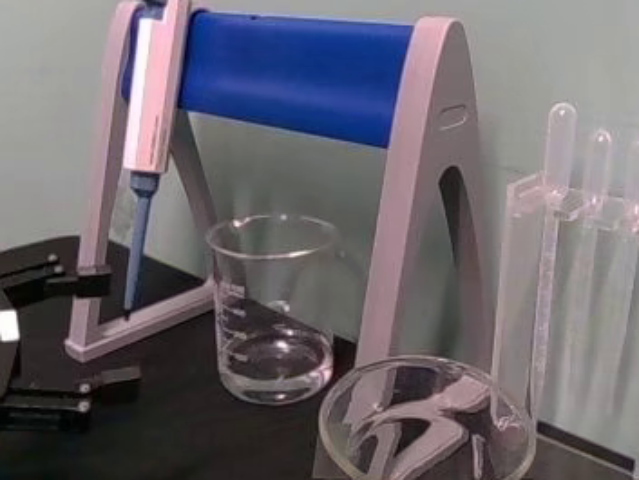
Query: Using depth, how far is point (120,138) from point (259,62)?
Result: 0.142 metres
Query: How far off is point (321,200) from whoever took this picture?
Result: 0.594 metres
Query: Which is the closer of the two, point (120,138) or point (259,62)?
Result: point (259,62)
